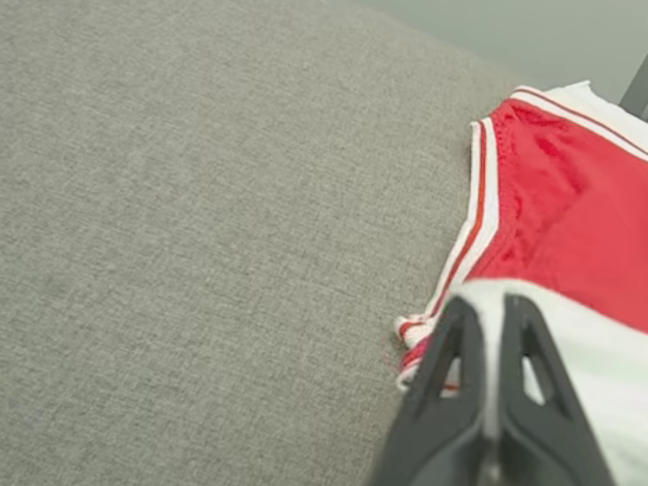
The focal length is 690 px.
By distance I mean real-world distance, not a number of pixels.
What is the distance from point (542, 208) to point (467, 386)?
26.9cm

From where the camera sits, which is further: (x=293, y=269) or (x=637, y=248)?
(x=637, y=248)

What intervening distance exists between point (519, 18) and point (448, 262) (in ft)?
1.840

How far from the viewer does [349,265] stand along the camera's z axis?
28.2 cm

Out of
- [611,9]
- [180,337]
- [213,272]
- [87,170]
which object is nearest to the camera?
[180,337]

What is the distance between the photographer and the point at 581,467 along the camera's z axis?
68mm

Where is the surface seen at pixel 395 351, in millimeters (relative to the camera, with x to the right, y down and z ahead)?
(27, 41, 256)

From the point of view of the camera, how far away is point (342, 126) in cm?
35.4

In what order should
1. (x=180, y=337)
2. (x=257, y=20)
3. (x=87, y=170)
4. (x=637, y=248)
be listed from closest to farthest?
(x=180, y=337) → (x=87, y=170) → (x=637, y=248) → (x=257, y=20)

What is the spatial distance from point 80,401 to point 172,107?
0.514 ft

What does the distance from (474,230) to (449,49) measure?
20.3 centimetres

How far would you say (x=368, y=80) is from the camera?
15.67 inches

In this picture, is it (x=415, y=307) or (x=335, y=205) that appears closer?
(x=415, y=307)

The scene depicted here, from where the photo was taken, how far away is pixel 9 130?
0.304 meters

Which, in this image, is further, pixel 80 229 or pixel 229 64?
pixel 229 64

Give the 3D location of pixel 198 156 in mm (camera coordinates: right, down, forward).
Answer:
(-52, -37, 312)

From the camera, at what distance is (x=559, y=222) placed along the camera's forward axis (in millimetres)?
321

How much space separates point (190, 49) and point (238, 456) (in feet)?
0.770

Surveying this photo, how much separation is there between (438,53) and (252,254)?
0.249 meters

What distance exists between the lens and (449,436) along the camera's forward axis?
7.3 centimetres

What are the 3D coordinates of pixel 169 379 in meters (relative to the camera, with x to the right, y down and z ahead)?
(-0.049, 0.045, 0.234)

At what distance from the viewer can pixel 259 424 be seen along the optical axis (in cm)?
22.7

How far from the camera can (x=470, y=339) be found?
90mm
